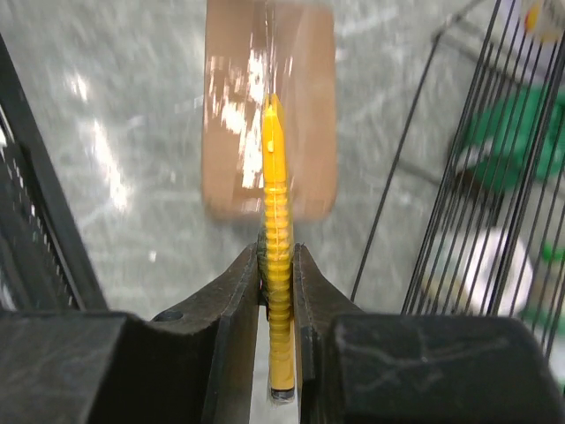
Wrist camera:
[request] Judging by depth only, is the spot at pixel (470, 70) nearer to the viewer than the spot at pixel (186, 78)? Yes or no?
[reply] no
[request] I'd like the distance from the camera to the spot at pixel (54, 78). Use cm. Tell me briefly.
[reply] About 44.5 cm.
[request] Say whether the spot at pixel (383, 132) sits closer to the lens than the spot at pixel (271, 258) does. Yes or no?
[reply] no
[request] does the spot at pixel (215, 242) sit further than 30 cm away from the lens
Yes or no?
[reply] yes
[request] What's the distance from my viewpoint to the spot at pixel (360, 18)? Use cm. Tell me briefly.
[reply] 51.6 cm or so.
